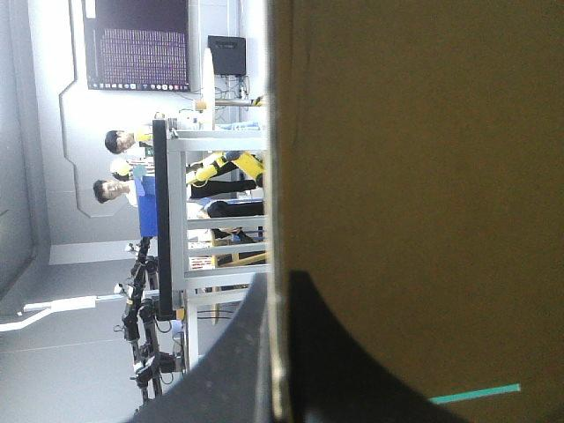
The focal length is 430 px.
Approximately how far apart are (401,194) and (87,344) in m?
3.916

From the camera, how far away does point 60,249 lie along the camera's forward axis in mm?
4879

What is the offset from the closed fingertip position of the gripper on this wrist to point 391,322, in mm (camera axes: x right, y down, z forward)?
(38, 16, 35)

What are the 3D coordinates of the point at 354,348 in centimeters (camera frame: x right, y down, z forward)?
(1.4, 2.9, 7.9)

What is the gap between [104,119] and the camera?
15.850 feet

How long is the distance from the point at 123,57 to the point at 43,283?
99.09 inches

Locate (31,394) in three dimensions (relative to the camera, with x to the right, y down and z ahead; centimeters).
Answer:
(-171.2, 142.0, 304.7)

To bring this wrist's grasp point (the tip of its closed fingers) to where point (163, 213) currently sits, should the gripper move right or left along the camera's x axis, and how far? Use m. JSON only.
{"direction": "left", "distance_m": 0.317}

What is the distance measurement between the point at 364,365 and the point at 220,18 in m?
5.333

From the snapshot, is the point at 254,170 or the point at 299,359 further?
the point at 254,170

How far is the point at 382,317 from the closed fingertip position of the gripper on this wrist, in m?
0.051

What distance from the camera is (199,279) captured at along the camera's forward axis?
1191 mm

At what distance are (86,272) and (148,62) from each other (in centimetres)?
239.1

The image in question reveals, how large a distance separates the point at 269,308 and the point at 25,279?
5026 millimetres

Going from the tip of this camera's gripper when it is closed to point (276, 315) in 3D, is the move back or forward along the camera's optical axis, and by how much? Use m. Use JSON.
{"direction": "back", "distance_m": 0.026}

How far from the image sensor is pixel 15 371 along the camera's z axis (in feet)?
10.618

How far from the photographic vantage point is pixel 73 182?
485.6 centimetres

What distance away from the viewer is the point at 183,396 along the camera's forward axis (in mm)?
65

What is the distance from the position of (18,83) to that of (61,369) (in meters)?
2.945

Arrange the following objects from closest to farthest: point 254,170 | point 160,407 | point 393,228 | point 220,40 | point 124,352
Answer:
1. point 160,407
2. point 393,228
3. point 254,170
4. point 124,352
5. point 220,40

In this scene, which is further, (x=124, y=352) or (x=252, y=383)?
(x=124, y=352)

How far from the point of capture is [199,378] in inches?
2.77

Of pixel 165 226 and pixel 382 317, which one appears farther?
pixel 165 226

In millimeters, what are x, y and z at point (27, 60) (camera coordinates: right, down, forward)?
(-2579, -1334, 4532)

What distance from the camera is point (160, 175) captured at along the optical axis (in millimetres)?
1187

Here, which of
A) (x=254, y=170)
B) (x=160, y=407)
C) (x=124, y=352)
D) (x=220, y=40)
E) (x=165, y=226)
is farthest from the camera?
(x=220, y=40)

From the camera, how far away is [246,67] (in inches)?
189.60
